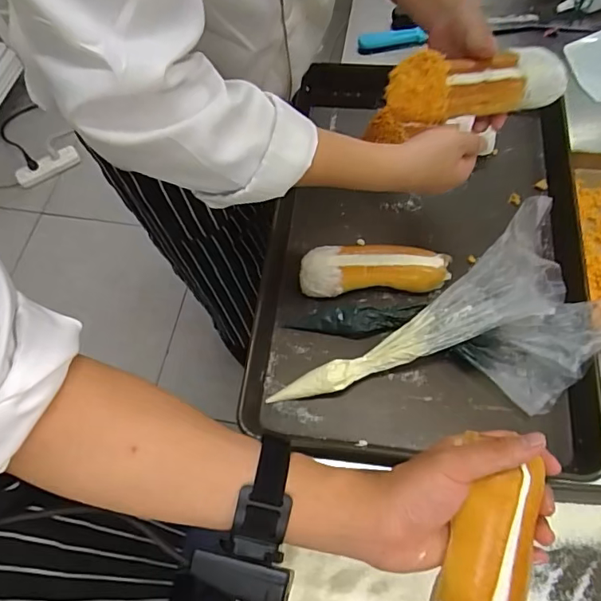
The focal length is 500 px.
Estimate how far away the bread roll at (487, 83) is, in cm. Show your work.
Opposite edges: (385, 89), (567, 86)
Real span ≈ 19.6 cm
Span in pixels = √((567 - 385)² + (89 - 86)²) = 182 px
Distance from the camera = focal length × real span / span in pixels = 500 × 19.6 / 182 = 53.8 cm
